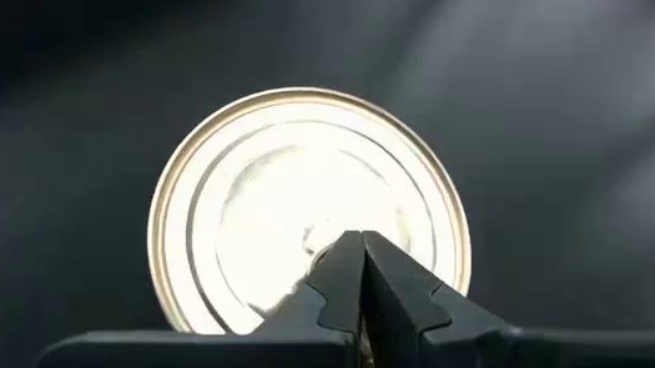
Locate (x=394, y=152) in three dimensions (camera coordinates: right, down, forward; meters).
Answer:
(0.020, -0.009, 0.123)

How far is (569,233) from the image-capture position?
0.17m

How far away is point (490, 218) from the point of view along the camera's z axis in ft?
0.53

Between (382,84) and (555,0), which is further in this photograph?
(555,0)

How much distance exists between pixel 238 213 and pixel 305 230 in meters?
0.02

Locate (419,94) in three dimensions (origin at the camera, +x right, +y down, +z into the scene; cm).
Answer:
(4.0, -3.9, 17.6)

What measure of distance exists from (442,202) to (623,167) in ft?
0.42

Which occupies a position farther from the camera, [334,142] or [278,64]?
[278,64]

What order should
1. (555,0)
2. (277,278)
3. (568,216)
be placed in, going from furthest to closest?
(555,0) → (568,216) → (277,278)

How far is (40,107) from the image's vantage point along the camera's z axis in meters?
0.14

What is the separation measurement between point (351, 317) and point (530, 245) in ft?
0.41

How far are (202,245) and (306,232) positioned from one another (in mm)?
30

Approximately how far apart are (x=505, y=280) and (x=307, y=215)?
0.277 ft

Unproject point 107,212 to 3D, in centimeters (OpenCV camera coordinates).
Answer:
(-7.0, 0.9, 12.9)

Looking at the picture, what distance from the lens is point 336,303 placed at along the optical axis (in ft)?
0.22

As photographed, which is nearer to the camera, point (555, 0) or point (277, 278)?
point (277, 278)

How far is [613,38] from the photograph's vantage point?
0.737 feet

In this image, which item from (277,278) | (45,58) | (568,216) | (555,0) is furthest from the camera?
(555,0)

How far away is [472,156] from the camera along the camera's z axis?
0.560ft

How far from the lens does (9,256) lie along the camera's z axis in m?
0.12

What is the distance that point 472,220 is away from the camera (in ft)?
0.52

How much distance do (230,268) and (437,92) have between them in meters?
0.12

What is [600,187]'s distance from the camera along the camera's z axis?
18.2 centimetres
